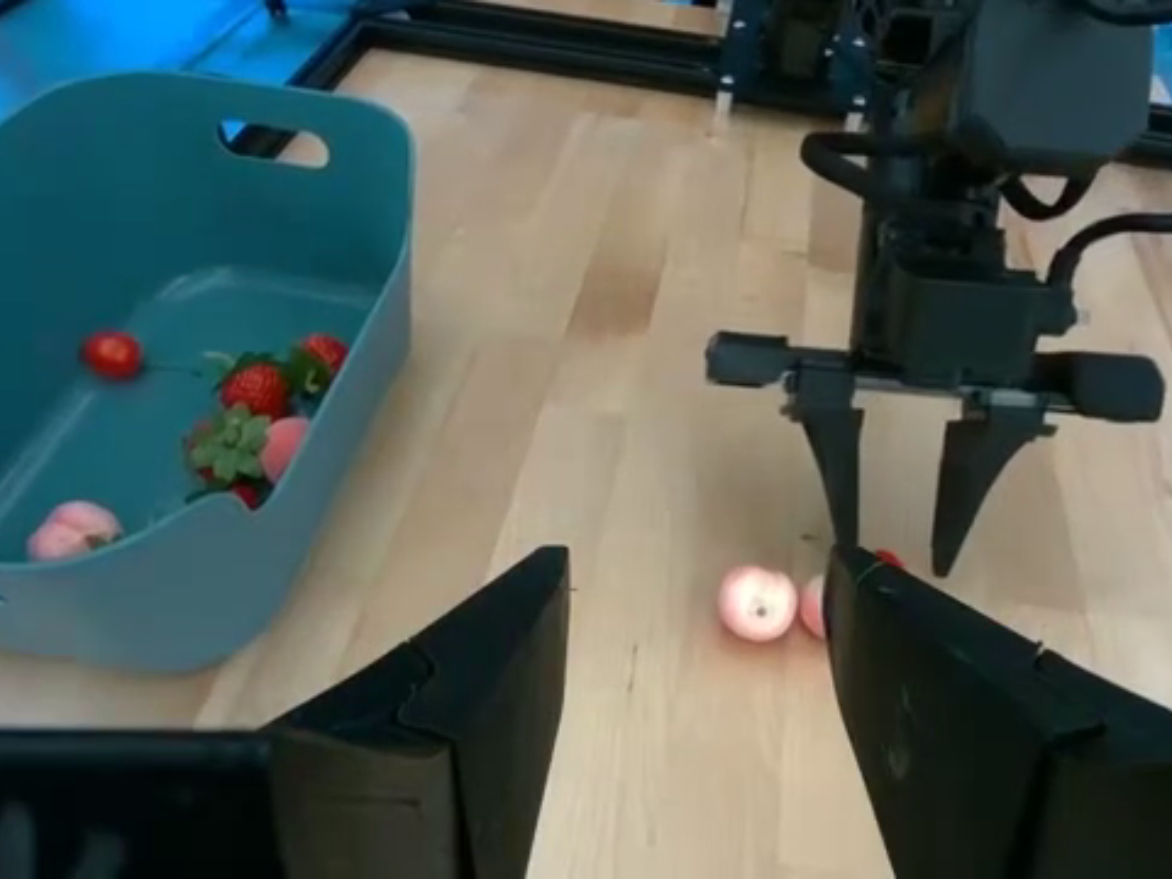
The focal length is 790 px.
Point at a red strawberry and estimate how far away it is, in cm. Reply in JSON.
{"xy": [257, 389], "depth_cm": 38.6}
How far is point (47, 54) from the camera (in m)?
0.648
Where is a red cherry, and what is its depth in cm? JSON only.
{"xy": [115, 357], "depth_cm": 40.6}
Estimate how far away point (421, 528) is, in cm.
37.9
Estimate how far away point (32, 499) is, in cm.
36.8
